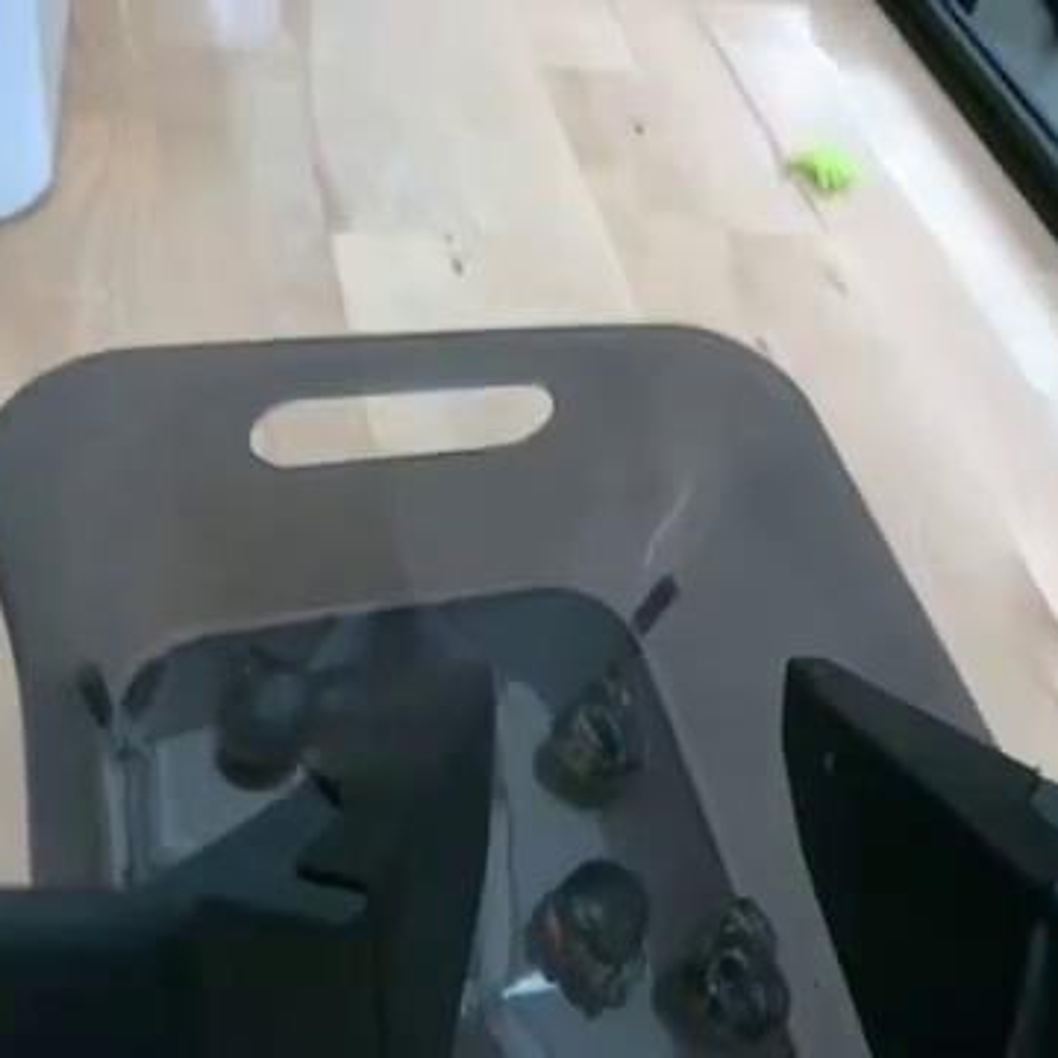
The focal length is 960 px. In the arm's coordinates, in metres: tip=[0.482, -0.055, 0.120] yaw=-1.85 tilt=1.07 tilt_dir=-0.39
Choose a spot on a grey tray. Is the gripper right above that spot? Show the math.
Grey tray: at (415, 515)
Going straight down, the gripper lands at: (490, 957)
Error right in the image ≈ -0.025 m
Error up in the image ≈ 0.073 m
Image right, in the arm's axes = (cos(yaw), sin(yaw)) = (cos(-1.85), sin(-1.85)) = (-0.276, -0.961)
Image up, in the arm's axes = (-sin(yaw), cos(yaw)) = (0.961, -0.276)
Move = error right · image right + error up · image up = -0.025 · (-0.276, -0.961) + 0.073 · (0.961, -0.276) = (0.077, 0.004) m
New position = tip + move = (0.482, -0.055) + (0.077, 0.004) = (0.559, -0.051) m
Length of the move = √(0.077² + 0.004²) = 0.077 m
Lined up (within 0.02 m)? 0.077 ≥ 0.02, so no
